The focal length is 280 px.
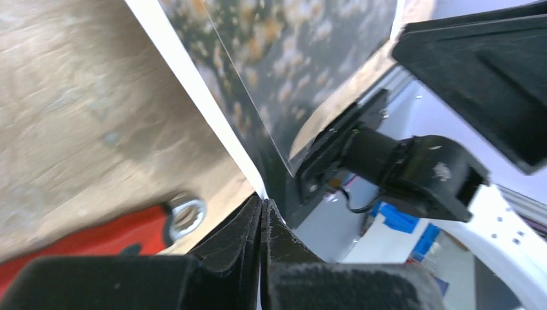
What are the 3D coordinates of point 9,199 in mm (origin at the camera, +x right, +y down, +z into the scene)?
(-111, 17, 113)

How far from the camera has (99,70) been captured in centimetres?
11.6

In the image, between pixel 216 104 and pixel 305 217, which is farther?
pixel 305 217

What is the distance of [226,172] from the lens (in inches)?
8.36

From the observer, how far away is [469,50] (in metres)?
0.117

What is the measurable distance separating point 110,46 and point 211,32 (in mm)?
48

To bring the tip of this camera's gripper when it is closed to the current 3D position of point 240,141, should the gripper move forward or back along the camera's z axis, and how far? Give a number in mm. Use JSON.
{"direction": "forward", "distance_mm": 49}

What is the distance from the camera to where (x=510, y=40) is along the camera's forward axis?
11.0 cm

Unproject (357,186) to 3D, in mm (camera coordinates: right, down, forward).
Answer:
(148, 55, 519)

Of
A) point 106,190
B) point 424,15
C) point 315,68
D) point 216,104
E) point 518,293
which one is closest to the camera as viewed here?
point 106,190

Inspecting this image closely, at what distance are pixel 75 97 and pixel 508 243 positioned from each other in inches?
15.16

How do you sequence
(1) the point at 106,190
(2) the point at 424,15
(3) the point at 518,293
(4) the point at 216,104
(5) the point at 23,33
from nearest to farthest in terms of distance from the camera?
(5) the point at 23,33 < (1) the point at 106,190 < (4) the point at 216,104 < (3) the point at 518,293 < (2) the point at 424,15

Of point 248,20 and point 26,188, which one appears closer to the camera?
point 26,188

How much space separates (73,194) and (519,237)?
392mm

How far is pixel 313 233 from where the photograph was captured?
1.489ft

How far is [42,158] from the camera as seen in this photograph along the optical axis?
4.53 inches

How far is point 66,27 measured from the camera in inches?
3.98

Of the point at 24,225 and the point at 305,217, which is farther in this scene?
the point at 305,217

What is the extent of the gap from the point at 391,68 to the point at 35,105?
38.7 centimetres

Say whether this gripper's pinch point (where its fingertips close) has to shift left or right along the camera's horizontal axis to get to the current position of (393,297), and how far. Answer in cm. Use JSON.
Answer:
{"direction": "right", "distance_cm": 2.1}

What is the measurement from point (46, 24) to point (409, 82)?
49.3 centimetres

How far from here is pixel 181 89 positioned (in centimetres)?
15.0

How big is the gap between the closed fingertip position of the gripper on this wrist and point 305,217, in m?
0.252

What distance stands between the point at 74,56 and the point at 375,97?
1.141 ft

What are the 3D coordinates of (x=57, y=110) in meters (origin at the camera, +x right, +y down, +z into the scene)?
(-0.090, -0.019, 0.111)

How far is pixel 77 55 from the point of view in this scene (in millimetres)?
108

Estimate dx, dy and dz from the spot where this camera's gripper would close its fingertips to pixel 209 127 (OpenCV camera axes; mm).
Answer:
(-36, -43, 30)
